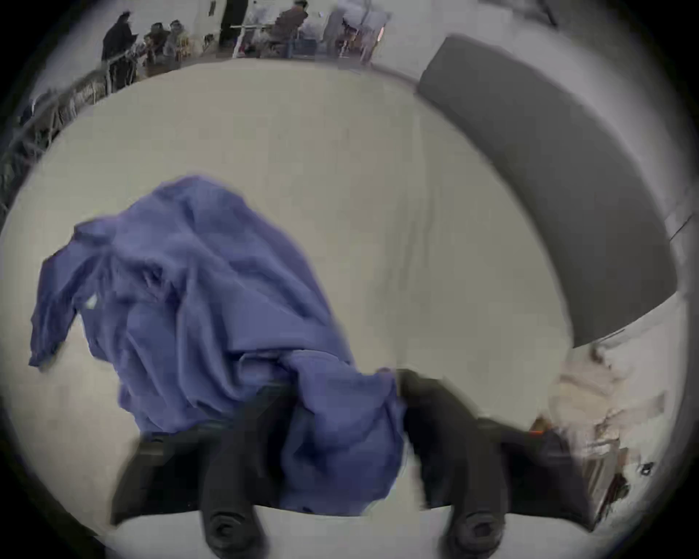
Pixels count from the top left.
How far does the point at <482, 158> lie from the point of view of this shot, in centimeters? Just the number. 58
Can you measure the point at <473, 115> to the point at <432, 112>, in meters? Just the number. 0.24
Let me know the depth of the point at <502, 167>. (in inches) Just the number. 23
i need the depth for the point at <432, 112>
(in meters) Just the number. 0.61
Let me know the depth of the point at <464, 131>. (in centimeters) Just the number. 68
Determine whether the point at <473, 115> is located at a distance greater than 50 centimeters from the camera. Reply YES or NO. YES.
